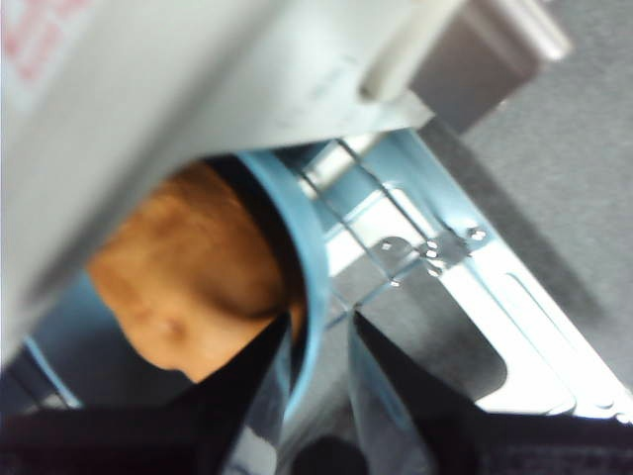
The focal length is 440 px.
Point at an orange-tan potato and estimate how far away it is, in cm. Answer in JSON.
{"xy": [192, 287], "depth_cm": 13.7}
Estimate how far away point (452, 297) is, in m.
0.254
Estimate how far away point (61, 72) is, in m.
0.050
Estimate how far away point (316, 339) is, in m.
0.137
